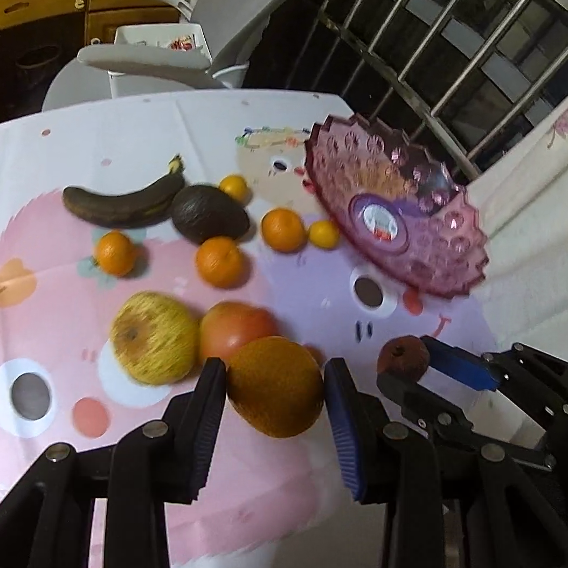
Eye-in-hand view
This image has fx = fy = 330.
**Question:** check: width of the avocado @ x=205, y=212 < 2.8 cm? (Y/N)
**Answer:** N.

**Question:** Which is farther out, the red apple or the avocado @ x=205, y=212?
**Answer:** The avocado.

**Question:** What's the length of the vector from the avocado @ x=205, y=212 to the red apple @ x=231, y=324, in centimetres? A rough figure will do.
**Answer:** 11 cm.

